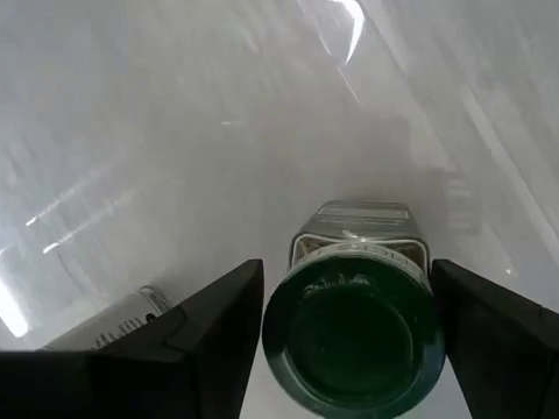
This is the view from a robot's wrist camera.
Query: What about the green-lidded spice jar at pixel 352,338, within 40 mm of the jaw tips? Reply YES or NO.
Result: YES
